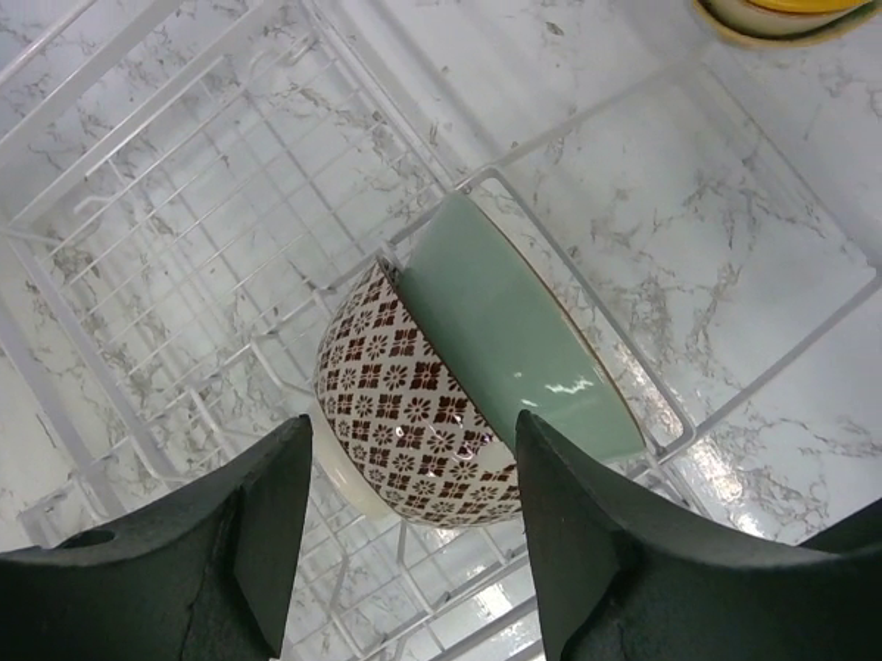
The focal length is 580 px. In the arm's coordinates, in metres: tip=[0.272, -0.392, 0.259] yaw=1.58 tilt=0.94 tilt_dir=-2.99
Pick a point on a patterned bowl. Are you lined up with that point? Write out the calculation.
Patterned bowl: pixel (405, 423)
Where the gripper would land if lowered vertically: (429, 421)
Offset right in the picture ~ -0.008 m
Offset up in the picture ~ -0.001 m
Picture right, in the arm's axes = (cos(yaw), sin(yaw)) = (cos(1.58), sin(1.58)) = (-0.009, 1.000)
Picture up, in the arm's axes = (-sin(yaw), cos(yaw)) = (-1.000, -0.009)
Move = offset right * picture right + offset up * picture up = -0.008 * (-0.009, 1.000) + (-0.001) * (-1.000, -0.009) = (0.001, -0.008) m
Goal = tip + move = (0.272, -0.392) + (0.001, -0.008) = (0.273, -0.400) m
Distance to move = sqrt(0.001**2 + (-0.008)**2) = 0.008 m
Lined up (within 0.02 m)? 0.008 < 0.02, so yes
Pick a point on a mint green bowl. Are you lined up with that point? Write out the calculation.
Mint green bowl: pixel (491, 317)
Where the gripper would land if lowered vertically: (429, 421)
Offset right in the picture ~ 0.018 m
Offset up in the picture ~ 0.031 m
Picture right, in the arm's axes = (cos(yaw), sin(yaw)) = (cos(1.58), sin(1.58)) = (-0.009, 1.000)
Picture up, in the arm's axes = (-sin(yaw), cos(yaw)) = (-1.000, -0.009)
Move = offset right * picture right + offset up * picture up = 0.018 * (-0.009, 1.000) + 0.031 * (-1.000, -0.009) = (-0.031, 0.018) m
Goal = tip + move = (0.272, -0.392) + (-0.031, 0.018) = (0.241, -0.374) m
Distance to move = sqrt((-0.031)**2 + 0.018**2) = 0.036 m
Lined up (within 0.02 m)? 0.036 >= 0.02, so no
